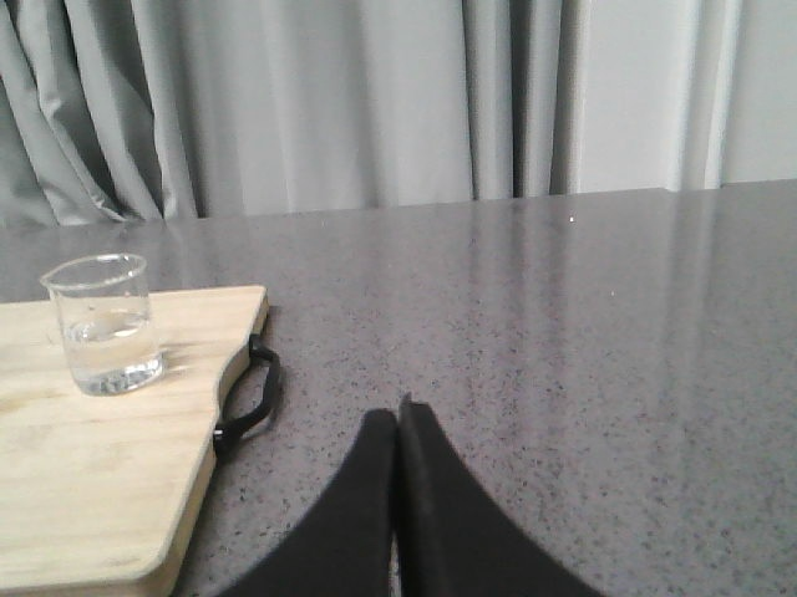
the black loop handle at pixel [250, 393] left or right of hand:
Left.
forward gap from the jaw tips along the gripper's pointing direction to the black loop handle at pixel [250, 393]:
204 mm.
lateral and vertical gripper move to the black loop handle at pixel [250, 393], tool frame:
Left: 83 mm, down: 108 mm.
